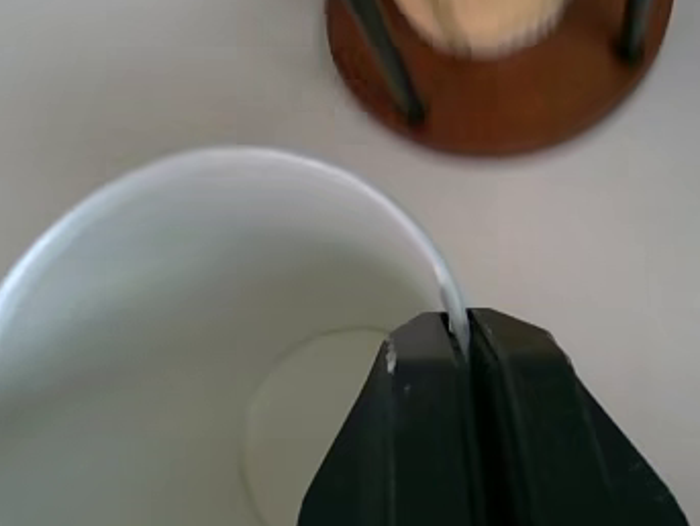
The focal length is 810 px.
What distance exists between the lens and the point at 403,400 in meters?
0.069

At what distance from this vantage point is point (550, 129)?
9.16 inches

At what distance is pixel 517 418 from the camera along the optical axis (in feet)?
0.222

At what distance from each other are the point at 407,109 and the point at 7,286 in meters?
0.151

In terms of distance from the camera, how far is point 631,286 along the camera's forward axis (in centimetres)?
23.0

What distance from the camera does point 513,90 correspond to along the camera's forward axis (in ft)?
0.779

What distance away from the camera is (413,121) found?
242 mm

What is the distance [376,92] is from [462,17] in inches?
1.81

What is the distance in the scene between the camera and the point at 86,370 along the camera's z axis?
0.115 metres

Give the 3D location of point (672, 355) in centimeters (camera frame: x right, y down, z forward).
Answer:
(9.1, 2.6, 22.4)

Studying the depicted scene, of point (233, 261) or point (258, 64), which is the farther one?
point (258, 64)

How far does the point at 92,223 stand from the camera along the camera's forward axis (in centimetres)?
10.5

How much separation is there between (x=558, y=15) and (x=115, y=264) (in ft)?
0.544

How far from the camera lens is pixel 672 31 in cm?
23.7

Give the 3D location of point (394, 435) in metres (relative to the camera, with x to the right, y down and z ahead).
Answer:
(0.004, 0.014, 0.066)

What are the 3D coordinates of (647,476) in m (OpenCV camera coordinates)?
(0.024, 0.017, 0.063)

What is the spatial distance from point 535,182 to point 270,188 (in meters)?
0.153

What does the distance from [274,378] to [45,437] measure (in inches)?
2.53

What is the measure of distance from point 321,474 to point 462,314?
2.9 centimetres
